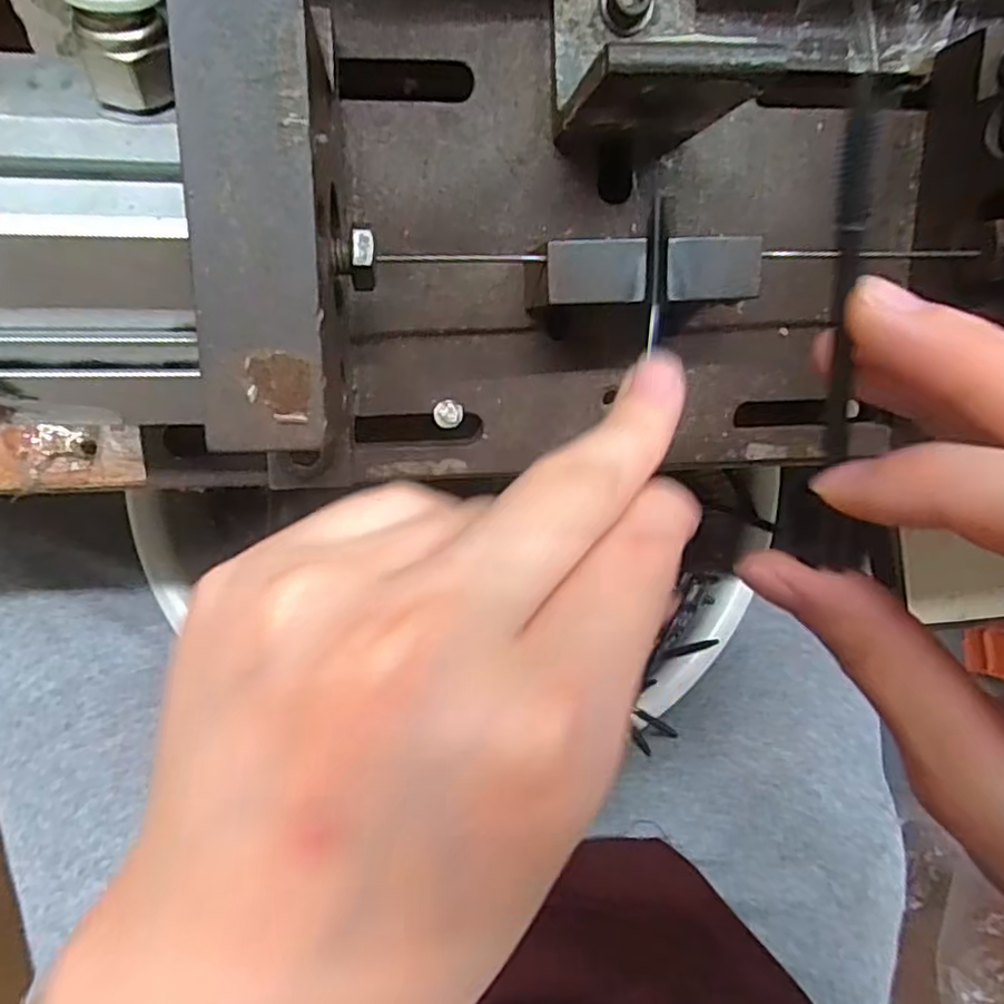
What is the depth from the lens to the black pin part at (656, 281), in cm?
15.9
